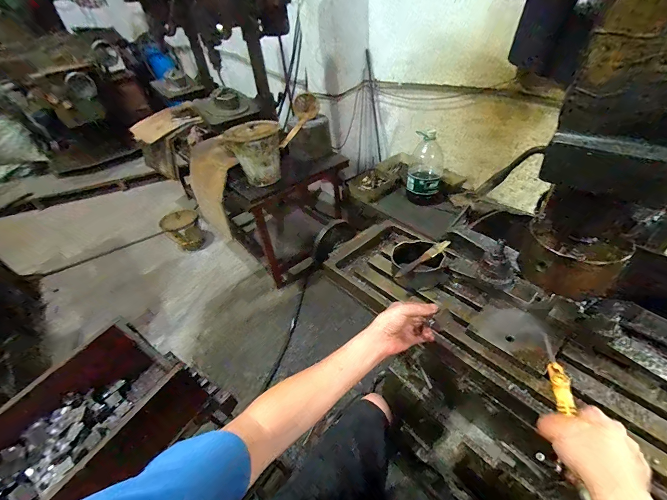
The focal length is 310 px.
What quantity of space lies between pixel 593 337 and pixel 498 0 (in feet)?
5.024

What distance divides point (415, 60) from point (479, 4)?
43.1cm

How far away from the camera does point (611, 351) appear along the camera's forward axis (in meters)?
0.493

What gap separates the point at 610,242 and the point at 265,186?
1.364m

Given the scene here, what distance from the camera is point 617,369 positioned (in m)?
0.490

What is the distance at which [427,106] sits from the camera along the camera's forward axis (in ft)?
6.184

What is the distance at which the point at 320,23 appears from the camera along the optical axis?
186.7 centimetres

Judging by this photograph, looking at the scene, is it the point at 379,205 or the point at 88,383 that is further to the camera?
the point at 379,205

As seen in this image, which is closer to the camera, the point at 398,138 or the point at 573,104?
the point at 573,104

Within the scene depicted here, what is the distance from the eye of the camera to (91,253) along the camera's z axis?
7.336 feet

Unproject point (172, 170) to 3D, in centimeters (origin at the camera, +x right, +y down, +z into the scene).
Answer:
(-120.1, -59.4, 229.9)

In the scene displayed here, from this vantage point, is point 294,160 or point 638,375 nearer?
point 638,375

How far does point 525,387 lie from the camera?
1.607 ft

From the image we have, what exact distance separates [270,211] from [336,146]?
69.1 centimetres

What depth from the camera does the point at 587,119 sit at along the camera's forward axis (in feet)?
1.076

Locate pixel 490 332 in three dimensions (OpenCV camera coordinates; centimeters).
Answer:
(28.5, 15.0, 55.9)

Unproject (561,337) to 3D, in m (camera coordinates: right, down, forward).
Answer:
(0.395, 0.152, 0.533)

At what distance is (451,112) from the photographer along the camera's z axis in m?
1.731

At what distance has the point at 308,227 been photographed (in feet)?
7.303

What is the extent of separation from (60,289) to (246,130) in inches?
70.93

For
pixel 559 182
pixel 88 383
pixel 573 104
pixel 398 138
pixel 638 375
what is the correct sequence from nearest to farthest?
pixel 573 104
pixel 559 182
pixel 638 375
pixel 88 383
pixel 398 138

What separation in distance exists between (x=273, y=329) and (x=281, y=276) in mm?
328

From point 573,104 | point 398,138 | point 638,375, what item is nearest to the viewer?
point 573,104
